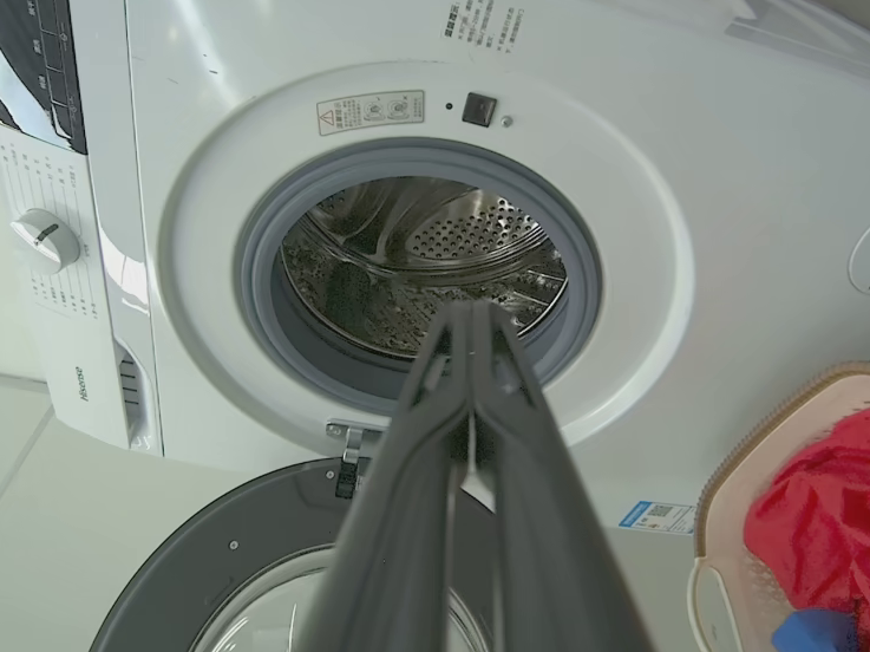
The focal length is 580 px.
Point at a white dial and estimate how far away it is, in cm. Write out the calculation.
Pixel: (45, 238)
Endpoints: (28, 212), (62, 267)
Apparent size = √((62 - 28)² + (267 - 212)²) = 65 px
Real size ≈ 5.2 cm
Distance from the camera = focal length × real size / apparent size = 580 × 5.2 / 65 = 46.4 cm
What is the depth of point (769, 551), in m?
0.561
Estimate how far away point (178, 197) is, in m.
0.463
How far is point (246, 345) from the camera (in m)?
0.580
